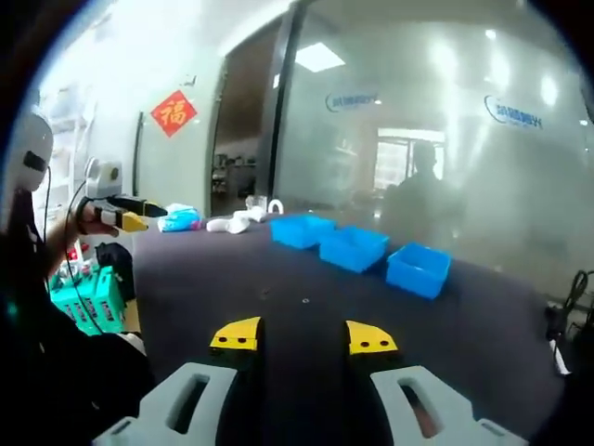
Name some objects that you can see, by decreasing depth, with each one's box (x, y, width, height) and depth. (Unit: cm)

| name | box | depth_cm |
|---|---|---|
| blue plastic package | [158, 203, 42, 29] | 50.9 |
| blue plastic bin | [270, 215, 65, 34] | 47.5 |
| blue plastic bin | [319, 227, 70, 46] | 38.1 |
| blue plastic bin | [386, 243, 65, 56] | 29.9 |

